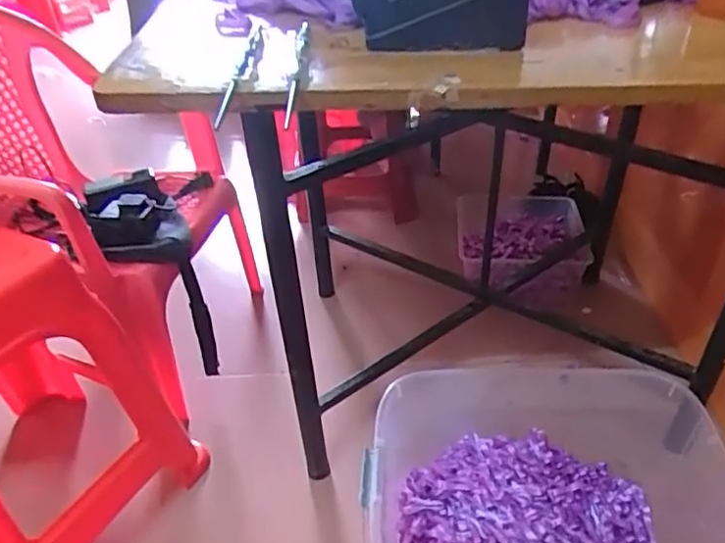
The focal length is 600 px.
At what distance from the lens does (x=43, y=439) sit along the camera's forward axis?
1156 mm

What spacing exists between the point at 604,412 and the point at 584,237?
391 millimetres

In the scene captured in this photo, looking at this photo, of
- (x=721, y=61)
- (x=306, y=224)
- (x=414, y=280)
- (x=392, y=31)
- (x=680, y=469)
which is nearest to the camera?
(x=392, y=31)

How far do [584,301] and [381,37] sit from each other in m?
0.977

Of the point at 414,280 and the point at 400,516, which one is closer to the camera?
the point at 400,516

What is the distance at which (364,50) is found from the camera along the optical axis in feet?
1.958

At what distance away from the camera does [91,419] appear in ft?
4.089

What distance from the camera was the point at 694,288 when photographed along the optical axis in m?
1.153

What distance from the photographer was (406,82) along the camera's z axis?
51.9cm

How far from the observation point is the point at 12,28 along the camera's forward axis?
1.155 meters

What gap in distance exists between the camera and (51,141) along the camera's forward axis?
123.3 cm

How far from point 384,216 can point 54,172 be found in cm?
77.1

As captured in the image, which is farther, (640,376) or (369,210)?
(369,210)

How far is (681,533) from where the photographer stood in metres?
0.975

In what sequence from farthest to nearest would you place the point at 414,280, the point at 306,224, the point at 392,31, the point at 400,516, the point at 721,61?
the point at 306,224 > the point at 414,280 > the point at 400,516 > the point at 721,61 > the point at 392,31

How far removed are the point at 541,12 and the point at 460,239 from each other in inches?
35.09

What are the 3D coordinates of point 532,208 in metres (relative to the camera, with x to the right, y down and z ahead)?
(0.423, -0.156, 1.478)

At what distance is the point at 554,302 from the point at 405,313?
373 millimetres

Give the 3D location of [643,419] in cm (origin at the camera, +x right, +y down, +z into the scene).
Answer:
(51.4, 26.9, 103.7)

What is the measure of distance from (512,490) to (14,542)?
665 millimetres

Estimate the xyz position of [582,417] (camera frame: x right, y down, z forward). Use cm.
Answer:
(42.1, 27.9, 109.8)

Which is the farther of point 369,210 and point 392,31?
point 369,210

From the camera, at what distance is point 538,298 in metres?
1.329
